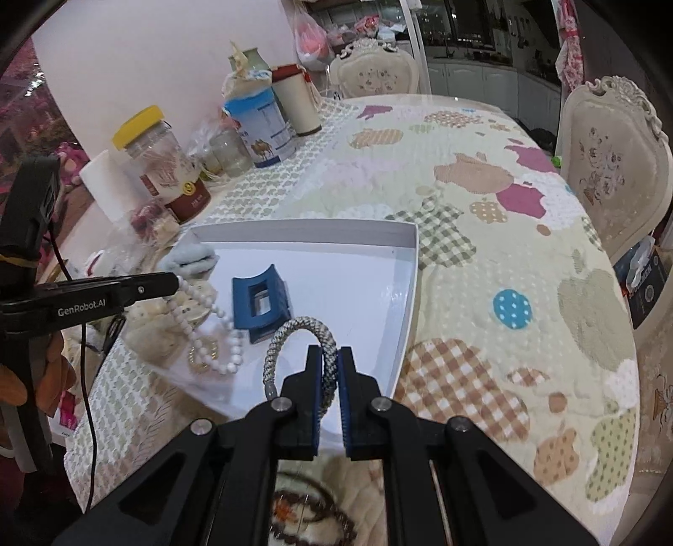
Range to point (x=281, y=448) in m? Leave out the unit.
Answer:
0.061
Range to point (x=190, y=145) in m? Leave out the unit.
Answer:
0.516
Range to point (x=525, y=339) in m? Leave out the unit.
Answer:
0.166
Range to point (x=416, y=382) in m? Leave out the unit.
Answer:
0.179
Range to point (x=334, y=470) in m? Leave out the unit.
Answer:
0.155
